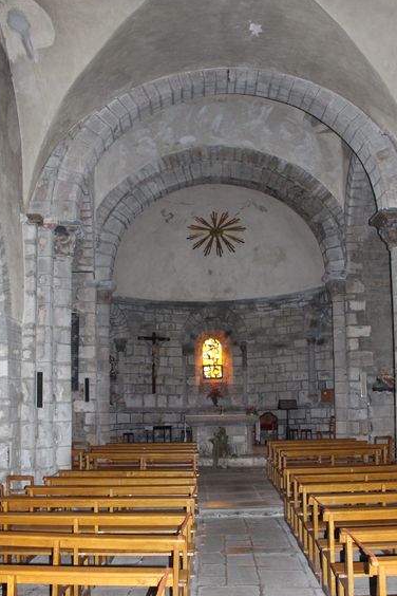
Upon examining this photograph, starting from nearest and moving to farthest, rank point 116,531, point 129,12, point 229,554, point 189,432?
point 116,531 < point 229,554 < point 129,12 < point 189,432

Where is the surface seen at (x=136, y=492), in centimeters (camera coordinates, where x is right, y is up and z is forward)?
(-69, -217, 710)

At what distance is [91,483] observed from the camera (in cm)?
743

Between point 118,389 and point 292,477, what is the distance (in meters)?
13.5

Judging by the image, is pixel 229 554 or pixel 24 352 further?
pixel 24 352

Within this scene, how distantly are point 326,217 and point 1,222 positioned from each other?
9450 millimetres

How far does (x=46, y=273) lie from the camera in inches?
428

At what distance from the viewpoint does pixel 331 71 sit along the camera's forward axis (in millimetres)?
11469

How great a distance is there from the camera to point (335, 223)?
16530 mm

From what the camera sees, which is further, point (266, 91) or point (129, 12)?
point (266, 91)

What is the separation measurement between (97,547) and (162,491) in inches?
96.7

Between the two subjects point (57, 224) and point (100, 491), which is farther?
point (57, 224)

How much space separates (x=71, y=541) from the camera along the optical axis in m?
4.44

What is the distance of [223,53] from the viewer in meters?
12.1

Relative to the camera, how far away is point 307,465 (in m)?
10.2

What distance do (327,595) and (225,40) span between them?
9.42 m

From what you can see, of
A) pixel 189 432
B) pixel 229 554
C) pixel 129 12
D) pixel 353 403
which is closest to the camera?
pixel 229 554

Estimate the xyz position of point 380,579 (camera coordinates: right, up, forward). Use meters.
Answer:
(1.05, -1.62, 3.62)

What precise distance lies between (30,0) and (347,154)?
28.5ft

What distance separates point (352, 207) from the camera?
51.6 feet

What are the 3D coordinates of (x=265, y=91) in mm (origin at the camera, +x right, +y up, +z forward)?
(1337, 4101, 12935)

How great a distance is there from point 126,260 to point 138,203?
13.2 feet

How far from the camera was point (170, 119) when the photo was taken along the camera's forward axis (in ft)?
53.7
